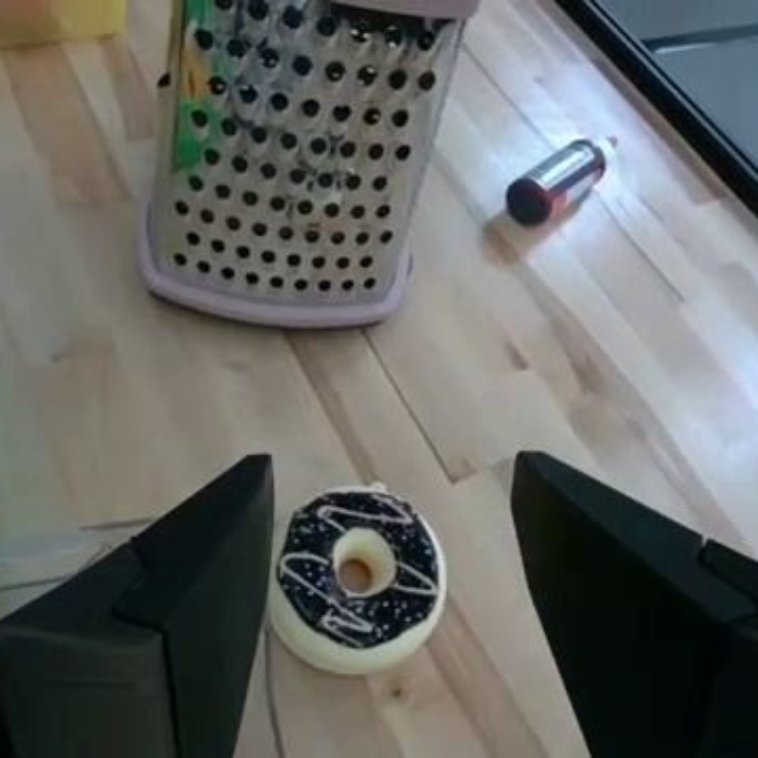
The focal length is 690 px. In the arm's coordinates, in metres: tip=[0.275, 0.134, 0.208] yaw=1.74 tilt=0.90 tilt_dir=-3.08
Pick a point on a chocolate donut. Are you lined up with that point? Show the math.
Chocolate donut: pixel (358, 573)
Where the gripper would land if it went straight down: (294, 674)
Gap right in the picture ≈ 0.025 m
Gap up in the picture ≈ 0.040 m
Picture right, in the arm's axes = (cos(yaw), sin(yaw)) = (cos(1.74), sin(1.74)) = (-0.168, 0.986)
Picture up, in the arm's axes = (-sin(yaw), cos(yaw)) = (-0.986, -0.168)
Move = gap right · picture right + gap up · picture up = 0.025 · (-0.168, 0.986) + 0.040 · (-0.986, -0.168) = (-0.044, 0.018) m
Goal = tip + move = (0.275, 0.134) + (-0.044, 0.018) = (0.231, 0.152) m
Distance to move = √((-0.044)² + 0.018²) = 0.048 m
Lined up (within 0.02 m)? 0.048 ≥ 0.02, so no
